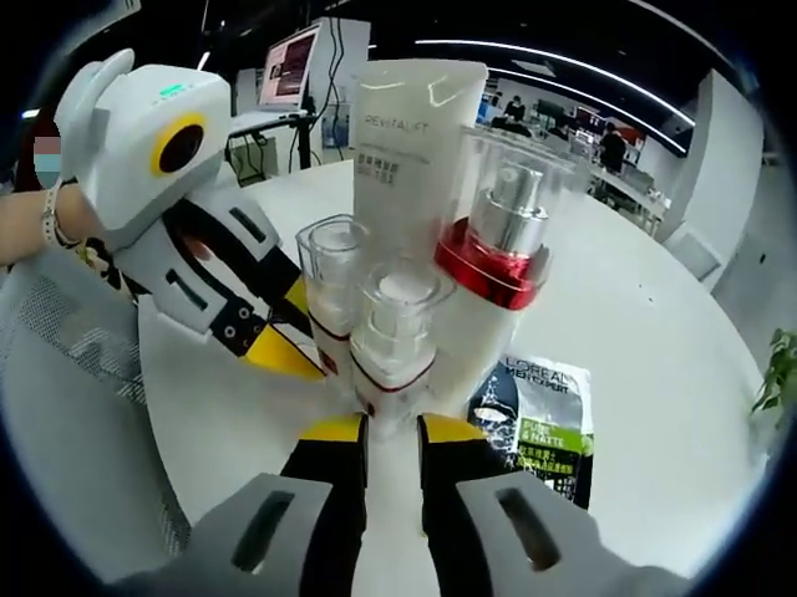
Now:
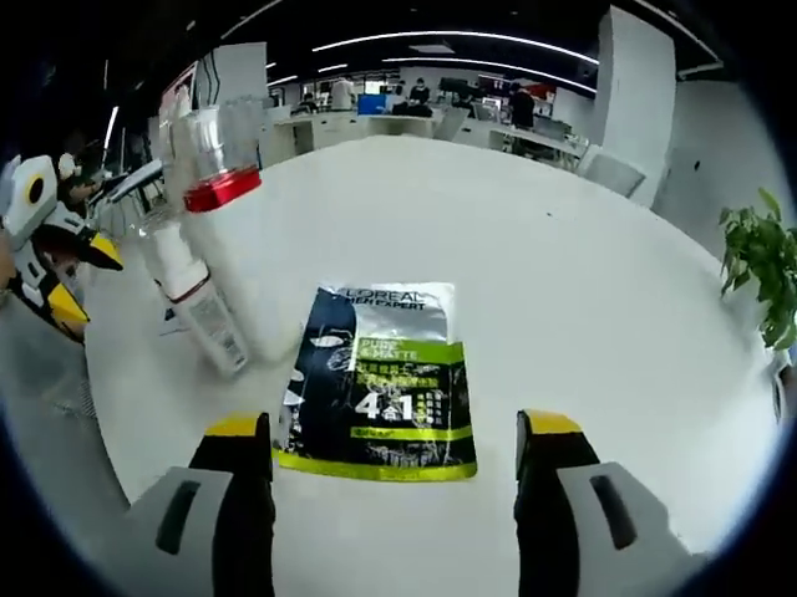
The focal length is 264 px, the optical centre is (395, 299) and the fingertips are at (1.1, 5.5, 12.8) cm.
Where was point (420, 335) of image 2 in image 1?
[565, 421]
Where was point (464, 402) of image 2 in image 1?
[587, 490]
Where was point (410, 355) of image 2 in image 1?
[558, 442]
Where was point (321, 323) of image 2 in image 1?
[485, 393]
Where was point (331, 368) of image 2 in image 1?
[495, 447]
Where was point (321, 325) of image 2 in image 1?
[484, 394]
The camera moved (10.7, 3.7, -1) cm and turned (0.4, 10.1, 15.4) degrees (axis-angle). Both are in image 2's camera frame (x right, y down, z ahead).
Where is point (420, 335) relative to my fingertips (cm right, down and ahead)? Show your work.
Match in image 1: (565, 421)
Lens distortion: too large to triangulate
Estimated depth ≈ 19.0 cm
Right of the camera = (x − centre x) × depth ÷ focal length = (420 − 395) × 19.0 ÷ 264 = 1.8 cm
Down from the camera = (y − centre y) × depth ÷ focal length = (335 − 299) × 19.0 ÷ 264 = 2.6 cm
From the fingertips = (right, down, depth) − fingertips = (1.8, 2.6, 19.0) − (1.1, 5.5, 12.8) = (0.7, -2.9, 6.2) cm
Between the fingers? no
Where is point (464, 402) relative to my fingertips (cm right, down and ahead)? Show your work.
Match in image 1: (587, 490)
Lens distortion: too large to triangulate
Estimated depth ≈ 15.1 cm
Right of the camera ≈ 4.3 cm
Down from the camera ≈ 6.4 cm
From the fingertips = (right, down, depth) − fingertips = (4.3, 6.4, 15.1) − (1.1, 5.5, 12.8) = (3.2, 0.9, 2.3) cm
Between the fingers? no
